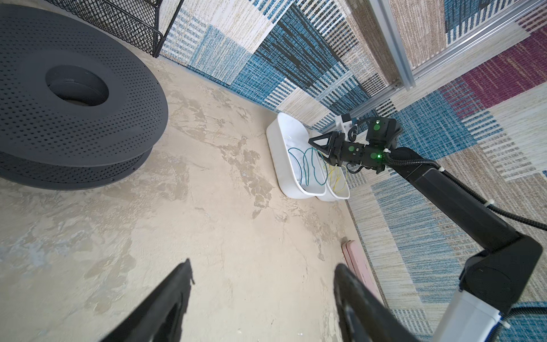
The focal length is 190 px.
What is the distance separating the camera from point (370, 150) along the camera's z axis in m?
0.517

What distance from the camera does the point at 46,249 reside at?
20.2 centimetres

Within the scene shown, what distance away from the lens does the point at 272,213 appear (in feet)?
1.530

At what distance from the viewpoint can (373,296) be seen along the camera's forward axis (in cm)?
7.4

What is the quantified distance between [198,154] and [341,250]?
527 millimetres

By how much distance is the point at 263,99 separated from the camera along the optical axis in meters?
0.670

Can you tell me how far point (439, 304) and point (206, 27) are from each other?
1012 millimetres

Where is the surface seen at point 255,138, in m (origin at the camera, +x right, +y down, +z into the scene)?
(-0.020, -0.072, 0.544)

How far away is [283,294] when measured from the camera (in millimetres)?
390

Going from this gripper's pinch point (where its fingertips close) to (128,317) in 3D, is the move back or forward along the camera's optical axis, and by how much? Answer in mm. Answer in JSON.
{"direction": "back", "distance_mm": 33}

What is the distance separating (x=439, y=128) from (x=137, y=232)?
2.991 feet

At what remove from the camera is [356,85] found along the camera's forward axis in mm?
728

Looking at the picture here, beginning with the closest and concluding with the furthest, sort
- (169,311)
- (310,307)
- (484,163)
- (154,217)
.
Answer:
1. (169,311)
2. (154,217)
3. (310,307)
4. (484,163)

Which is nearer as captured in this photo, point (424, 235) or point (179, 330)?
point (179, 330)

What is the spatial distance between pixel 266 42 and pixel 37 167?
1.604 ft

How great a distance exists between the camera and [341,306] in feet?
0.293

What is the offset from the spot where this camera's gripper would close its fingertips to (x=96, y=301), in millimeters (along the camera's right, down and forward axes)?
(-183, 91, 117)

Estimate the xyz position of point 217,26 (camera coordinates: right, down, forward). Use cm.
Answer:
(-10.2, -29.4, 43.5)

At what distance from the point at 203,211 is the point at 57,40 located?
284mm

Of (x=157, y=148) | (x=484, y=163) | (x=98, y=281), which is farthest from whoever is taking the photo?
(x=484, y=163)

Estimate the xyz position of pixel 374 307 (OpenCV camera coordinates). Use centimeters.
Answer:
(4.1, 4.8, 6.9)

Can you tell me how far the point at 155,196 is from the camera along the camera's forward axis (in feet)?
0.978

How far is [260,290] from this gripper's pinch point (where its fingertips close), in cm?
31.1

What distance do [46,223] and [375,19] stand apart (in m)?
0.679

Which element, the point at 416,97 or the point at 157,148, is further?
the point at 416,97

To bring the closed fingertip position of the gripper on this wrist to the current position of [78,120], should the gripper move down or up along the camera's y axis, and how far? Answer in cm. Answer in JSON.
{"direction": "up", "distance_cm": 9.8}

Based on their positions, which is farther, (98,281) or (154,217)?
(154,217)
